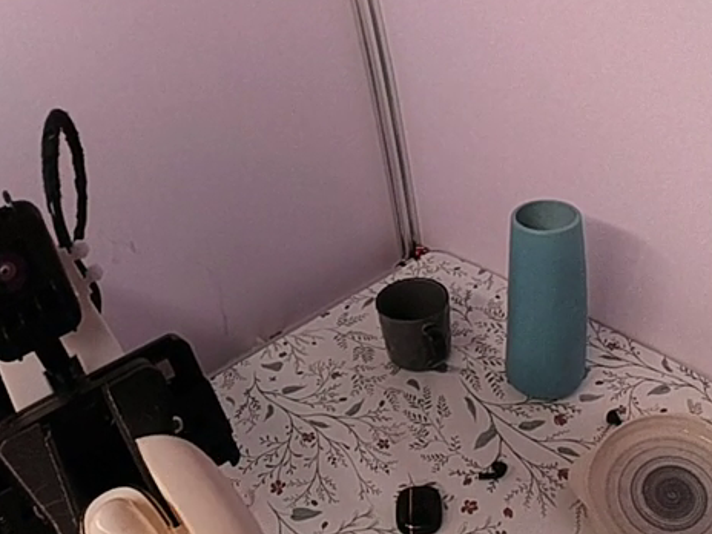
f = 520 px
**Can you estimate how wide the dark mug at pixel <419, 342> actually is, in metres? Roughly is fine. Answer in a sentence.**
From the image, the width of the dark mug at pixel <419, 342> is estimated at 0.08 meters.

**I want the one farther from the camera, the teal vase at pixel <547, 278> or the dark mug at pixel <419, 342>. Answer in a sentence.**
Given the teal vase at pixel <547, 278> and the dark mug at pixel <419, 342>, the farther one from the lens is the dark mug.

**From this vantage point, how far off is the plate at pixel <675, 499>, in metres? Roughly is fine. Answer in a sentence.**
In this image, the depth of the plate at pixel <675, 499> is roughly 0.40 meters.

